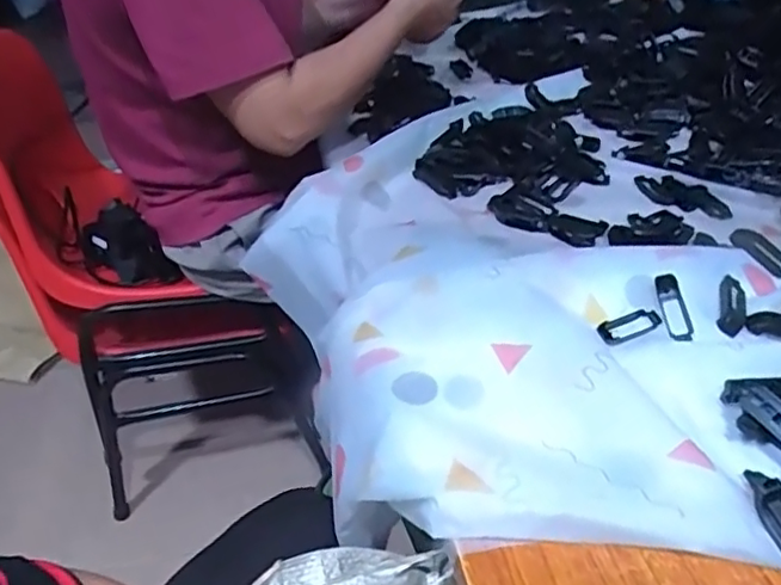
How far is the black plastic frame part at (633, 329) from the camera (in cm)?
51.5
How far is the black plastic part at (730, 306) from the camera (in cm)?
52.7
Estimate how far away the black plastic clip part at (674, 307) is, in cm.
51.9
